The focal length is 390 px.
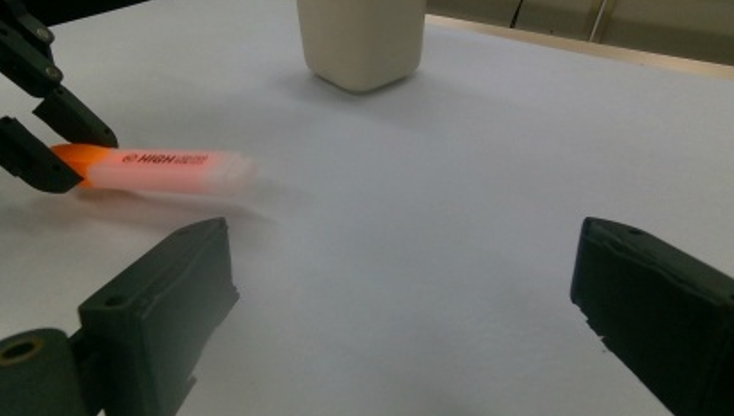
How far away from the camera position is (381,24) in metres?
0.27

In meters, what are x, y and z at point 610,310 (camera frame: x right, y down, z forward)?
(0.054, 0.022, 0.084)

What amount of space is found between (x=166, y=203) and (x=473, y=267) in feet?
0.56

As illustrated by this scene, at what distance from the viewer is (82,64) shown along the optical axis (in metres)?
0.36

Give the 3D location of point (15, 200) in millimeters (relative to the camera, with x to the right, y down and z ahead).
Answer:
(-205, -5, 223)

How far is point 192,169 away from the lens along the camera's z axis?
0.609 feet

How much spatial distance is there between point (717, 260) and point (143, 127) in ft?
1.17

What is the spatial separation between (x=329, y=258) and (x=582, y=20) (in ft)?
4.73

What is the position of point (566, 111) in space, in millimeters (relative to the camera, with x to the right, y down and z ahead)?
(149, -72, 287)

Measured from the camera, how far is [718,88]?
30.9cm

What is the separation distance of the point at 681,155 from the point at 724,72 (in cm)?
22.0

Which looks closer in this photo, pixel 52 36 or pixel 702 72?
pixel 52 36

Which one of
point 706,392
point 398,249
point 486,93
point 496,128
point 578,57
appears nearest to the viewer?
point 706,392

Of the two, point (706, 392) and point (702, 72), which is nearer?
point (706, 392)

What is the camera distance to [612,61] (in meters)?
0.35

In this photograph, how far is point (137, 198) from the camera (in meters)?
0.22

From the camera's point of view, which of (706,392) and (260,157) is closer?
(706,392)

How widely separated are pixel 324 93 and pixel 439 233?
0.566ft

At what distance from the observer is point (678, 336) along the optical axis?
0.07m

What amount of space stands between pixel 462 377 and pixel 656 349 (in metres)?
0.08

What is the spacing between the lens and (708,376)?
6.4 cm

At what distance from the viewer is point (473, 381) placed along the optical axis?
14.4 centimetres

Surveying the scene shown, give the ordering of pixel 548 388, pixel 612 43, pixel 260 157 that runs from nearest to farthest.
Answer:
pixel 548 388 < pixel 260 157 < pixel 612 43
